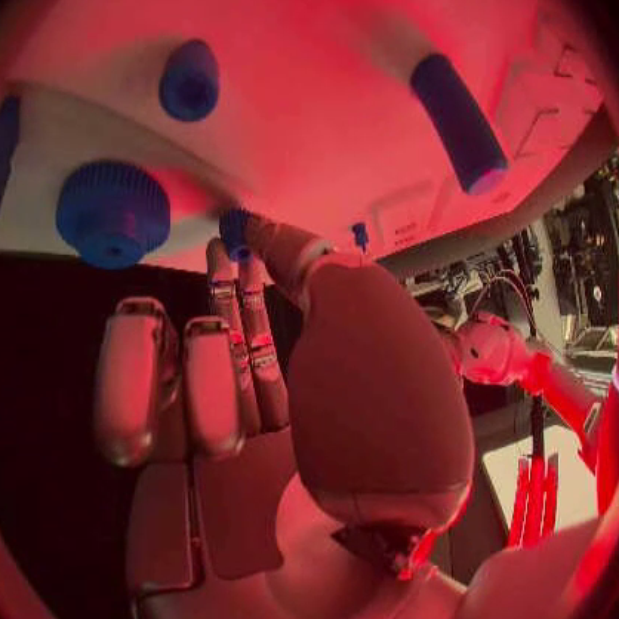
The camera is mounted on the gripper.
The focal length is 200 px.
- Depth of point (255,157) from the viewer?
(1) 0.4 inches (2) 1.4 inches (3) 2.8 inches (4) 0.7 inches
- 3
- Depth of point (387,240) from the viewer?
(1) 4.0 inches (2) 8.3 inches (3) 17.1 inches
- 2
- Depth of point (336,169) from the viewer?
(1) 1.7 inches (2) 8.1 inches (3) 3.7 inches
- 3
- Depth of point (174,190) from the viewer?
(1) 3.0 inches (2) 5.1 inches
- 1
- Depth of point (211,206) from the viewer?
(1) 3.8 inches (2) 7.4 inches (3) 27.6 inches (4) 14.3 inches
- 1
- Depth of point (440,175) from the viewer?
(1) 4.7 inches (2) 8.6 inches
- 1
